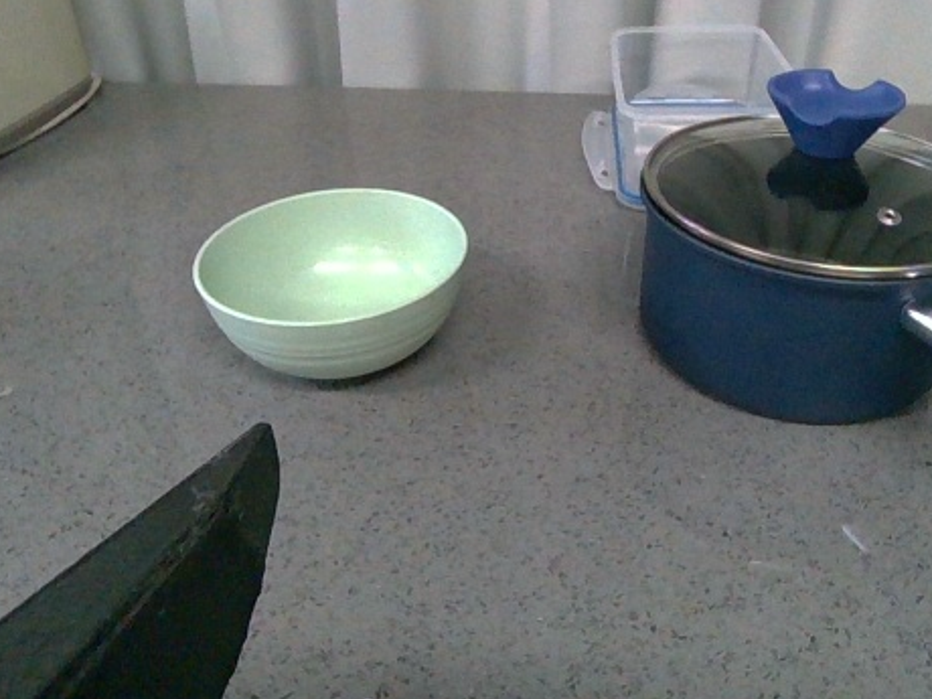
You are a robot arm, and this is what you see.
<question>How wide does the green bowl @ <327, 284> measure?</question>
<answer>About 12.3 centimetres</answer>
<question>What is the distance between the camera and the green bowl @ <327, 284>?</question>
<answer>About 46.0 centimetres</answer>
